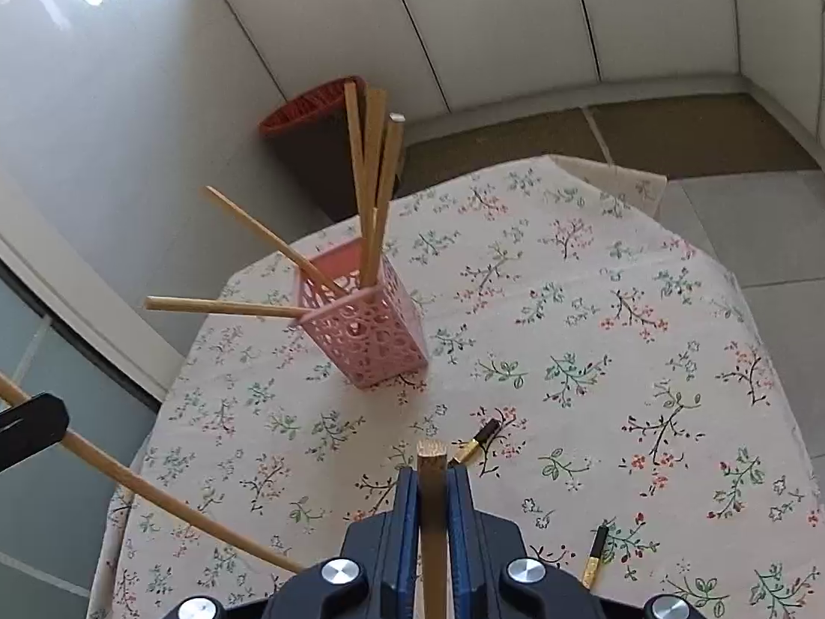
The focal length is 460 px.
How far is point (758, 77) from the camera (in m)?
0.739
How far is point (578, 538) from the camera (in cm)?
26.5
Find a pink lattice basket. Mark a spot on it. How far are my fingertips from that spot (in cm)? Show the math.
Where the fingertips would meet: pixel (437, 496), depth ≈ 12.9 cm
Pink lattice basket: pixel (368, 332), depth ≈ 34.7 cm
Ahead = object depth − fingertip depth = 34.7 − 12.9 = 21.8 cm
Right of the fingertips ≈ -5.1 cm
Down from the fingertips ≈ -6.5 cm
Distance = √(ahead² + right² + down²) = √(21.8² + (-5.1)² + (-6.5)²) = 23.3 cm
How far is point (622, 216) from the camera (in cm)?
40.9
